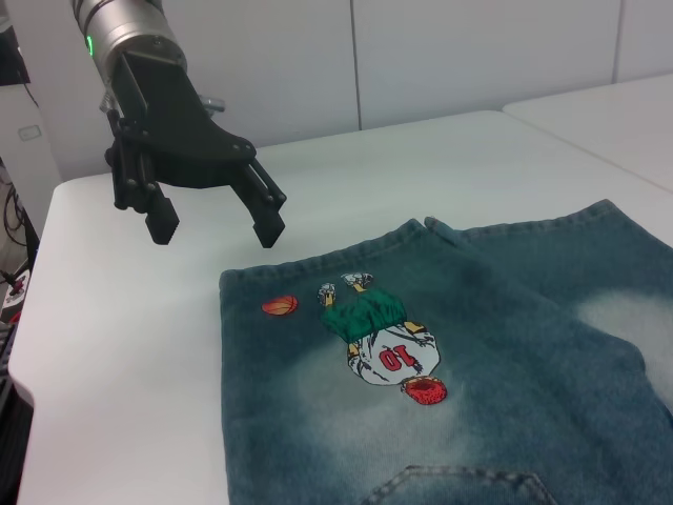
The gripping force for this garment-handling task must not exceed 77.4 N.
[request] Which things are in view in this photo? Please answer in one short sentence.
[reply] A blue denim garment with a printed basketball player lies on a white table beneath a black robotic gripper.
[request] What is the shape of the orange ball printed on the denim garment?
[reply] Round, slightly oval
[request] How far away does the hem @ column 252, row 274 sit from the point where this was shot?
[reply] approximately 53.7 centimetres
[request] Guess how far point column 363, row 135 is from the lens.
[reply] approximately 84.8 centimetres
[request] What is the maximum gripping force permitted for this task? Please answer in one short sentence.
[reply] The maximum permitted gripping force is 77.4 N.
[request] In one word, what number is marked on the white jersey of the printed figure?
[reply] 10
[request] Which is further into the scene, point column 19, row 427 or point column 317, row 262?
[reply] point column 317, row 262
